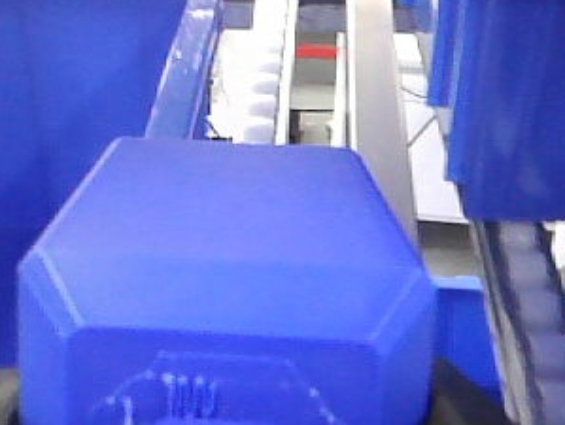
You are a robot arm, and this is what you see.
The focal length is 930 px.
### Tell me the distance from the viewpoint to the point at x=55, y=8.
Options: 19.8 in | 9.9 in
19.8 in

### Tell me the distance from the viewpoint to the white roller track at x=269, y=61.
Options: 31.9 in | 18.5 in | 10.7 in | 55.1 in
31.9 in

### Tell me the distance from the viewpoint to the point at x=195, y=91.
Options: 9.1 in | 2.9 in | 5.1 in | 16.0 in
16.0 in

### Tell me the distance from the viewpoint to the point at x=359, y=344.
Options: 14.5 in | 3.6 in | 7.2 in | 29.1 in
3.6 in

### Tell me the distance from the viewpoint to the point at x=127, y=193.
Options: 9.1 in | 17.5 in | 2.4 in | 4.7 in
4.7 in

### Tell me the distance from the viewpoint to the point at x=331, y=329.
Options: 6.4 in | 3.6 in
3.6 in

